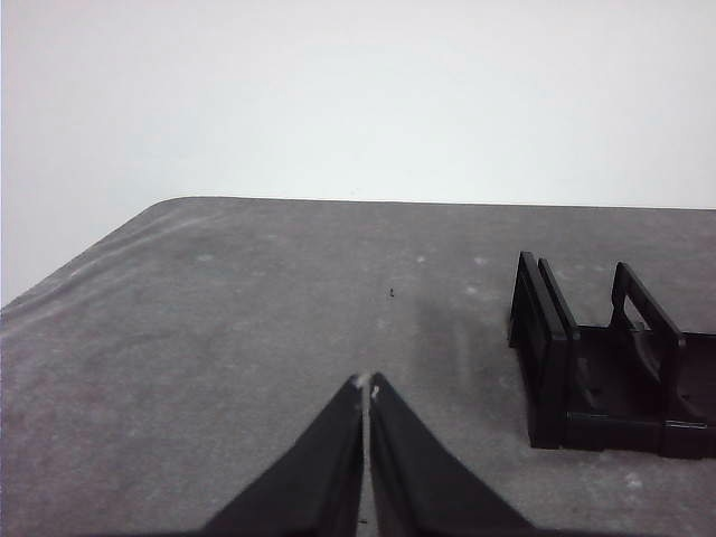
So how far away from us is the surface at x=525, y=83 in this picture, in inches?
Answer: 26.2
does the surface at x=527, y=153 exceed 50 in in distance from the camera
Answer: No.
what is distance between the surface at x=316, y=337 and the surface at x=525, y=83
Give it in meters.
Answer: 0.462
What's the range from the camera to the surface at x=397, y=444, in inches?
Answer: 3.5
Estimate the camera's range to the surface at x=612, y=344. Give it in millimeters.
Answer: 380
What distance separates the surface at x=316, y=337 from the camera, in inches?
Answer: 16.4
